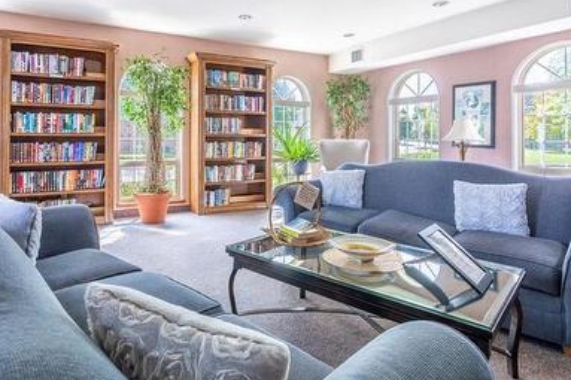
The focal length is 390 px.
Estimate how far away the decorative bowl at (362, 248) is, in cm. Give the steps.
Edges: (331, 240), (393, 249)
Actual span ~ 31.8 cm
Span in pixels = sqrt((393 - 331)**2 + (249 - 240)**2) = 63 px
Distance = focal length * actual span / span in pixels = 390 * 31.8 / 63 = 196.9 cm
